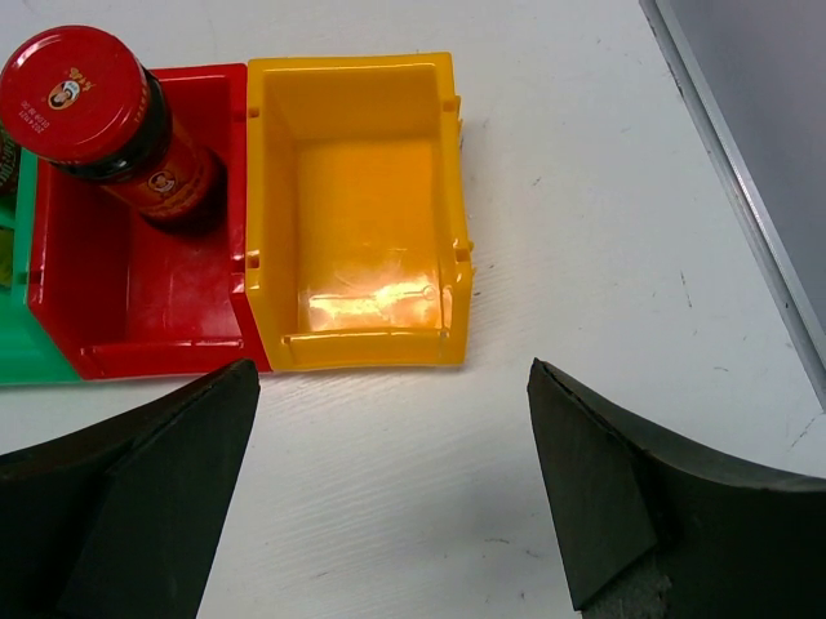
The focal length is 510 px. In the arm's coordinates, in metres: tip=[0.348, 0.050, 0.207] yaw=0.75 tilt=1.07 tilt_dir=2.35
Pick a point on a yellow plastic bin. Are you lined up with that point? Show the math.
Yellow plastic bin: pixel (359, 274)
Spot straight below the gripper: (417, 395)
Offset right in the image ~ -0.041 m
Offset up in the image ~ 0.082 m
Image right, in the arm's axes = (cos(yaw), sin(yaw)) = (cos(0.75), sin(0.75)) = (0.732, 0.682)
Image up, in the arm's axes = (-sin(yaw), cos(yaw)) = (-0.682, 0.732)
Move = offset right * image right + offset up * image up = -0.041 * (0.732, 0.682) + 0.082 * (-0.682, 0.732) = (-0.086, 0.032) m
New position = tip + move = (0.348, 0.050) + (-0.086, 0.032) = (0.262, 0.082) m
Distance to move = sqrt((-0.086)**2 + 0.032**2) = 0.092 m
Lined up (within 0.02 m)? 0.092 >= 0.02, so no
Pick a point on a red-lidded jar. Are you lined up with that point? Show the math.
Red-lidded jar: pixel (81, 103)
Spot straight below the gripper: (417, 395)
Offset right in the image ~ -0.148 m
Offset up in the image ~ 0.124 m
Image right, in the arm's axes = (cos(yaw), sin(yaw)) = (cos(0.75), sin(0.75)) = (0.732, 0.682)
Image up, in the arm's axes = (-sin(yaw), cos(yaw)) = (-0.682, 0.732)
Move = offset right * image right + offset up * image up = -0.148 * (0.732, 0.682) + 0.124 * (-0.682, 0.732) = (-0.193, -0.010) m
New position = tip + move = (0.348, 0.050) + (-0.193, -0.010) = (0.155, 0.040) m
Distance to move = sqrt((-0.193)**2 + (-0.010)**2) = 0.193 m
Lined up (within 0.02 m)? 0.193 >= 0.02, so no
